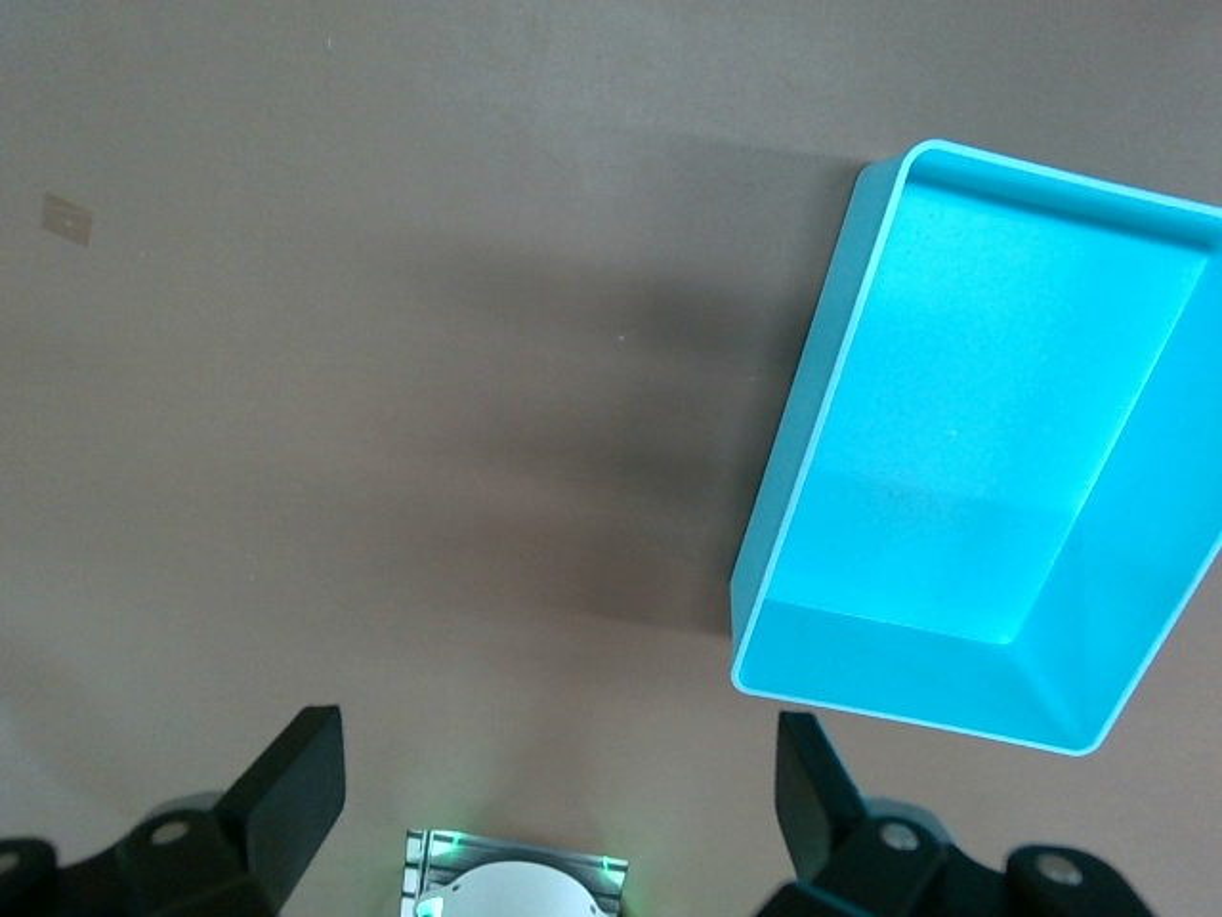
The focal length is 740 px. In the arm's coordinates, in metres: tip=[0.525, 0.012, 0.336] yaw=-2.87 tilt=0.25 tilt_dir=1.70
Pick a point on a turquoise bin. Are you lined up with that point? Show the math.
Turquoise bin: pixel (986, 526)
Spot straight below the gripper: (611, 369)
Error right in the image: about 0.262 m
Error up in the image: about -0.111 m
Image right, in the arm's axes = (cos(yaw), sin(yaw)) = (cos(-2.87), sin(-2.87)) = (-0.963, -0.268)
Image up, in the arm's axes = (-sin(yaw), cos(yaw)) = (0.268, -0.963)
Move = error right * image right + error up * image up = 0.262 * (-0.963, -0.268) + (-0.111) * (0.268, -0.963) = (-0.282, 0.037) m
New position = tip + move = (0.525, 0.012) + (-0.282, 0.037) = (0.243, 0.049) m
Distance to move = sqrt((-0.282)^2 + 0.037^2) = 0.284 m
Lined up (within 0.02 m)? 0.284 >= 0.02, so no
